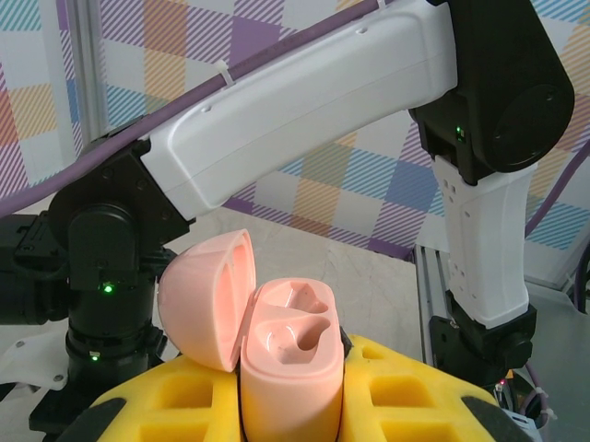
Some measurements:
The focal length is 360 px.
> The charging case near <290, 368> — depth? Measure in centimetres. Digits only.
6.3
> Does the spot at pixel <55, 237> fall at a range of less than 9.2 cm from the camera?
no
> Depth-wise, which is further back, the spot at pixel <509, 222> or the spot at pixel <187, 366>?
spot at pixel <509, 222>
> How far from the spot at pixel <135, 309> is the charging case near <290, 368>? Measure in centimetres. Digits only.
21.3
